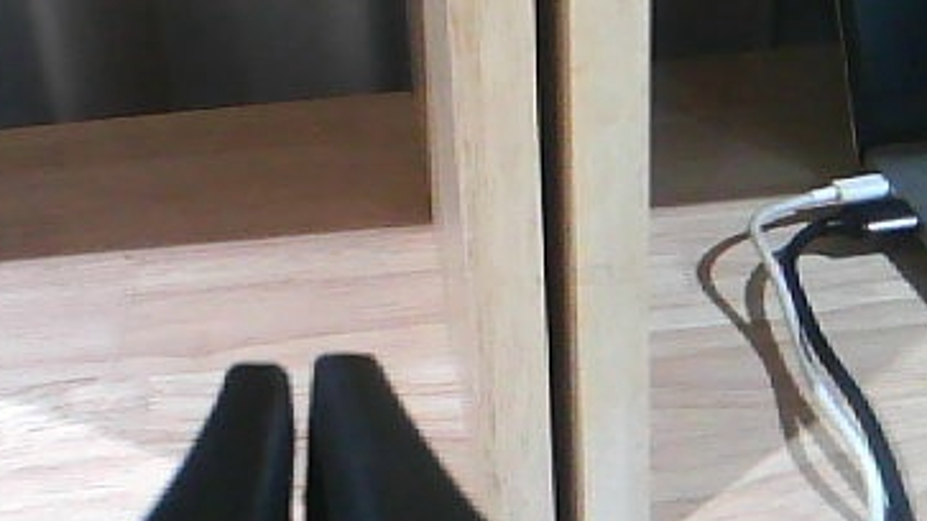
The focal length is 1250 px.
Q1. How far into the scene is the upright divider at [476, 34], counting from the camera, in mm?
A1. 254 millimetres

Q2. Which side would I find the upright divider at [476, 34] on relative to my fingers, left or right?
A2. right

